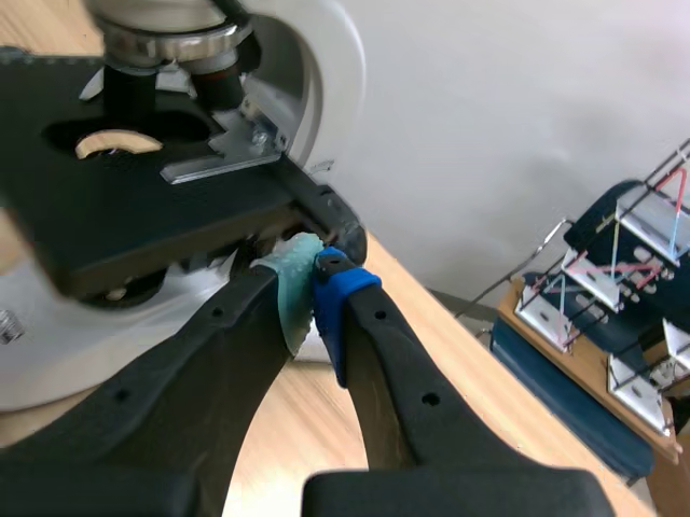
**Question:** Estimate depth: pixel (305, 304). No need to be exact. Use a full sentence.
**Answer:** The camera's distance to pixel (305, 304) comes out to 124 mm.

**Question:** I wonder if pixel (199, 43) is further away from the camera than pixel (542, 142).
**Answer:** No.

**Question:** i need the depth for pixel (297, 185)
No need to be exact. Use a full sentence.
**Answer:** Pixel (297, 185) lies at roughly 229 mm from the camera.

